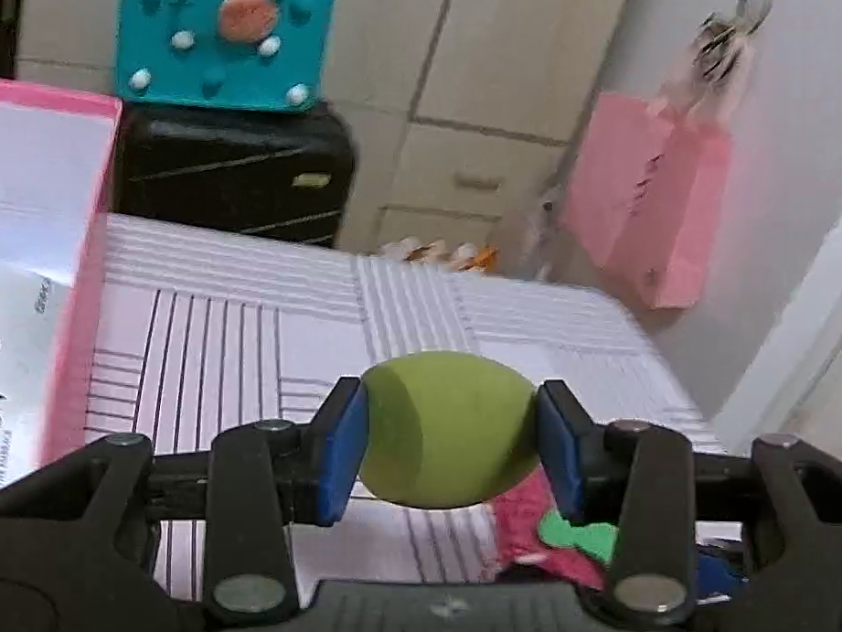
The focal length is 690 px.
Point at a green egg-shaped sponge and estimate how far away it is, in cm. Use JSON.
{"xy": [448, 416], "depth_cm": 14.5}
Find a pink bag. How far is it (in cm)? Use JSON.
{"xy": [646, 185], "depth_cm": 101.9}
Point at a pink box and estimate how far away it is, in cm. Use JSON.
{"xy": [26, 152], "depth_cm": 30.5}
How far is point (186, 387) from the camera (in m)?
0.317
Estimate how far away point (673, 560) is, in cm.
6.6
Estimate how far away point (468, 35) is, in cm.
118.2
